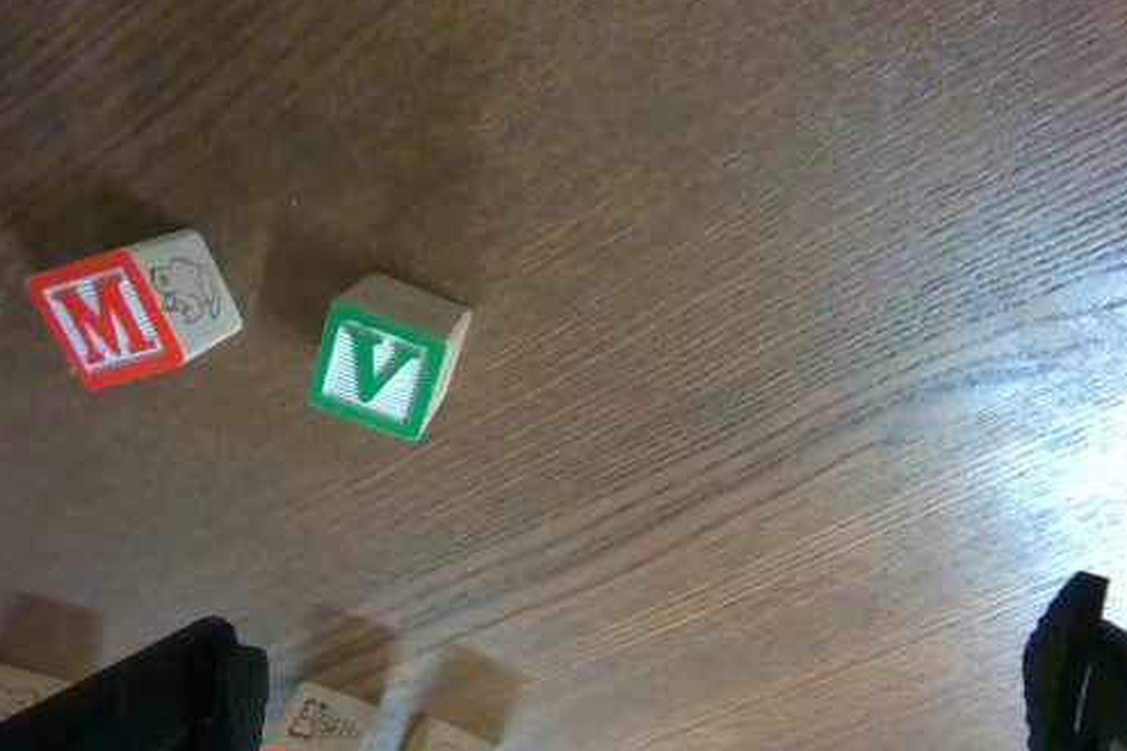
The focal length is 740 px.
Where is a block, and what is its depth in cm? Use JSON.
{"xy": [140, 309], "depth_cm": 17.8}
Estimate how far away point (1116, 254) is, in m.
0.20
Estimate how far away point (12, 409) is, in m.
0.22
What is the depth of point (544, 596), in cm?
24.5
